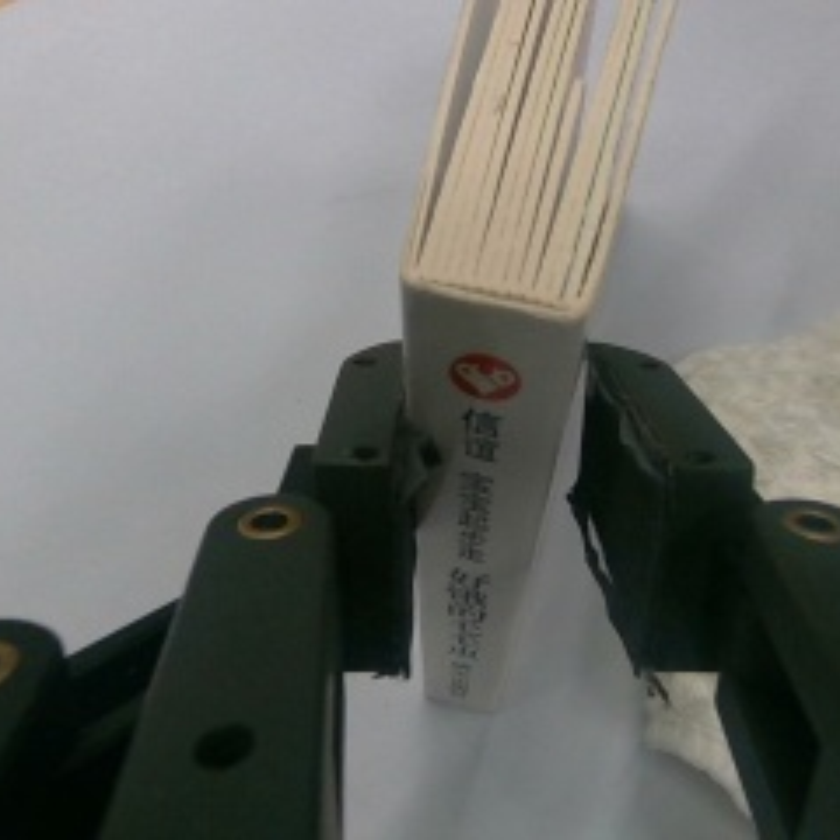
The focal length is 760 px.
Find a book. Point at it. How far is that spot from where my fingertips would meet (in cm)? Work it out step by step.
Where the fingertips would meet: pixel (519, 433), depth ≈ 11.2 cm
Book: pixel (537, 134), depth ≈ 7.9 cm
Forward = object depth - fingertip depth = 7.9 - 11.2 = -3.3 cm
Right of the fingertips ≈ -0.1 cm
Down from the fingertips ≈ -3.2 cm
Total distance = sqrt(forward^2 + right^2 + down^2) = sqrt((-3.3)^2 + (-0.1)^2 + (-3.2)^2) = 4.6 cm
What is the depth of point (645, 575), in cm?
8.4
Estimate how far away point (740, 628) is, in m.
0.078
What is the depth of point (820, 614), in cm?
6.3
